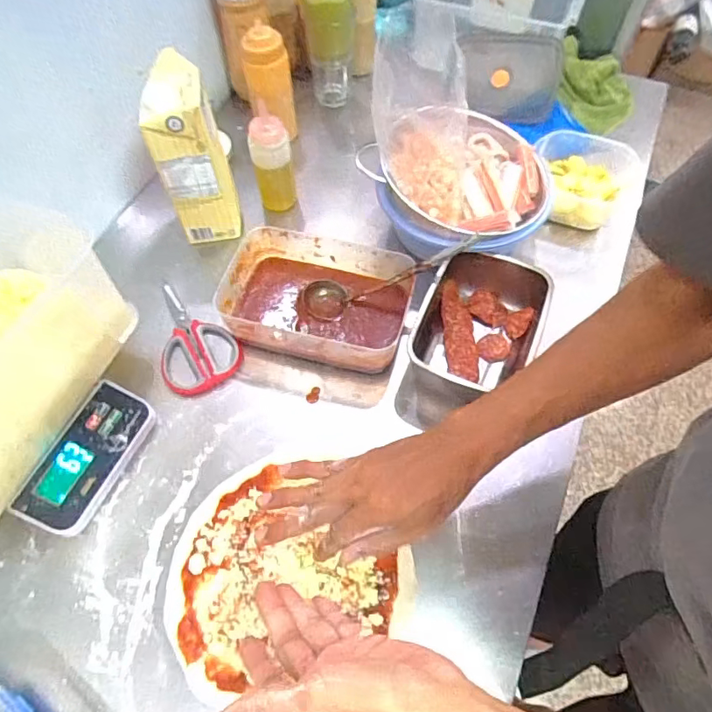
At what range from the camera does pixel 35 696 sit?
17.69 inches

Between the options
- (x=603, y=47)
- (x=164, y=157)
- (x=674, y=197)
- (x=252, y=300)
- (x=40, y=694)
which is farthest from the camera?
(x=603, y=47)

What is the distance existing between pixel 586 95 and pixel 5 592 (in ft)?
3.35

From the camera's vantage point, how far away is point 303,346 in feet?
1.91

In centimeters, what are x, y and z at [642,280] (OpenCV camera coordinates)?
(22.1, -5.8, 39.2)

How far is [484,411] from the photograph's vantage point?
0.42 metres

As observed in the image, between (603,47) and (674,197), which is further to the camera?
(603,47)

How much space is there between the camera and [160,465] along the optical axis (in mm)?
550

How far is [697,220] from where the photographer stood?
1.065ft

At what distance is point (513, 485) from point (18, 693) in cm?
49.3

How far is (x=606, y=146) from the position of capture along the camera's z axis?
74.2cm

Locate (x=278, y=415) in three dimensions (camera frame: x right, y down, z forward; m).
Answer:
(-0.089, 0.069, 0.581)

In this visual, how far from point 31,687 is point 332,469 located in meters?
0.33

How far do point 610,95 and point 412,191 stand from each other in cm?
46.0

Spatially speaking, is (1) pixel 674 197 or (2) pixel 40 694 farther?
(2) pixel 40 694

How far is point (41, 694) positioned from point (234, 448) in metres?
0.27

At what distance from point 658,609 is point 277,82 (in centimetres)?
74.1

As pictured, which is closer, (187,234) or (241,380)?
(241,380)

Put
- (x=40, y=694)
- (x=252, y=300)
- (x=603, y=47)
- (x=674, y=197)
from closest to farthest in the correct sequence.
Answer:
(x=674, y=197)
(x=40, y=694)
(x=252, y=300)
(x=603, y=47)

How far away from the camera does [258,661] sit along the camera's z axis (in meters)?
0.37

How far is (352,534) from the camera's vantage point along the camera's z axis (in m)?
0.41

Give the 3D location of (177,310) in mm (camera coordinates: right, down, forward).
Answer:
(-223, -57, 632)

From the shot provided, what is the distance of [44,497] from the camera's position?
506 millimetres
